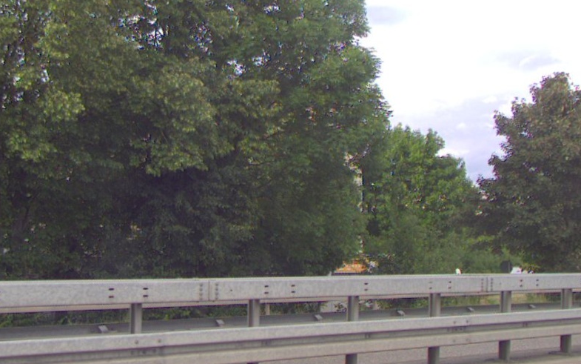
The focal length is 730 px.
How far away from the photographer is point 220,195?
21449mm

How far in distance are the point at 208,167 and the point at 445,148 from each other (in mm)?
44170

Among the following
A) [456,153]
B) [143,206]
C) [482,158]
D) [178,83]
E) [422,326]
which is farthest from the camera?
[456,153]

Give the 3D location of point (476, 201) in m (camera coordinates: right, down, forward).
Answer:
(7.84, 0.88, 33.92)

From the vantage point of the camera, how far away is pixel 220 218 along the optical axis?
21.0 m

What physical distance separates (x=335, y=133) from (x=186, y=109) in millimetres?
5735

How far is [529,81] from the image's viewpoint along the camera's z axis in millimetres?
34787

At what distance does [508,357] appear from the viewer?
9.38m

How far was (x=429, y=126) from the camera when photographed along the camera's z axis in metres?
60.9

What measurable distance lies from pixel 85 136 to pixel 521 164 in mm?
21206

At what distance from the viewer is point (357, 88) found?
2072 cm

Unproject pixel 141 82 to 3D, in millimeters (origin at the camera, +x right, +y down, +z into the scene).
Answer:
(-3464, -2241, 16866)

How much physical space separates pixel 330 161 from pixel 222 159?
3183 millimetres

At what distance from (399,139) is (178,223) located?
42.6 meters

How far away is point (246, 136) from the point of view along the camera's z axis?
65.2ft

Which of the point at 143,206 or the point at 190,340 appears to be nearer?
the point at 190,340

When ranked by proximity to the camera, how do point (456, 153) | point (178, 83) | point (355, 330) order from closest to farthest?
1. point (355, 330)
2. point (178, 83)
3. point (456, 153)

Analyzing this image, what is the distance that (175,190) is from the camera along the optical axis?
1950cm

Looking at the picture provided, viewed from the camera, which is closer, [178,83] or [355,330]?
[355,330]

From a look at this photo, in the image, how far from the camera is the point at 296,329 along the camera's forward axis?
693 centimetres

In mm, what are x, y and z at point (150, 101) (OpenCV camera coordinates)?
(-3438, -1906, 17816)

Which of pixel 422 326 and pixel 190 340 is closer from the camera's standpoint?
pixel 190 340

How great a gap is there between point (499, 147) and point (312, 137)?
15793 millimetres
